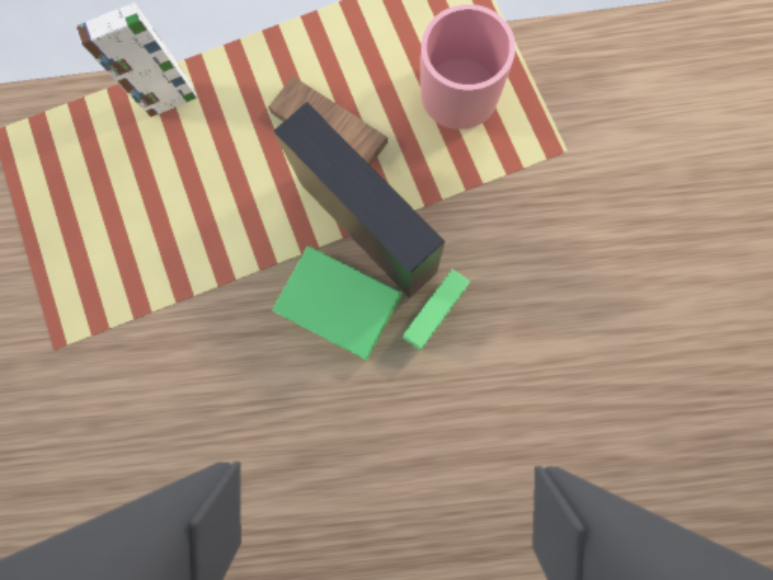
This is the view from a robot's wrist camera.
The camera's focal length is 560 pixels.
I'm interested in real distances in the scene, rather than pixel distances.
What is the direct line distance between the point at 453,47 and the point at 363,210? Approximately 8.2 inches.
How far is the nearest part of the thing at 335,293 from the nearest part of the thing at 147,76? Approximately 7.2 inches.
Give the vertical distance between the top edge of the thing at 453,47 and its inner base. Approximately 2.6 inches.
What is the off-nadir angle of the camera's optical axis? Approximately 10 degrees.
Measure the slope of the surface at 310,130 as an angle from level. Approximately 0 degrees.
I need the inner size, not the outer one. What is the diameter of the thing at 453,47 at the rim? Approximately 2.6 inches.
